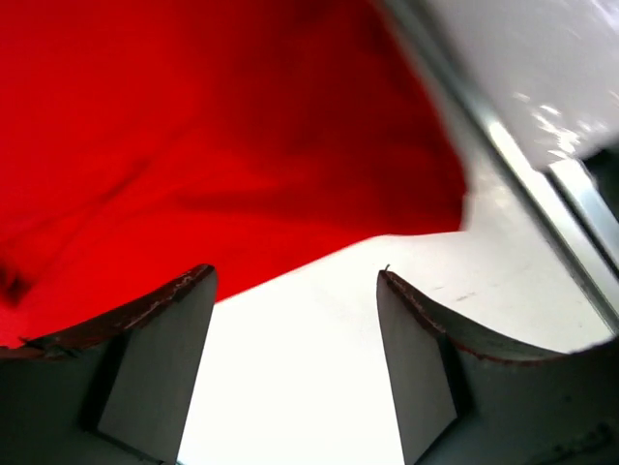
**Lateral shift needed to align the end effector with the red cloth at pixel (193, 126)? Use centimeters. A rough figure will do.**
The left-right offset of the red cloth at pixel (193, 126) with respect to the end effector is 6 centimeters to the left.

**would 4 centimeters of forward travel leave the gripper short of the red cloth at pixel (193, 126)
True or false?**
True.

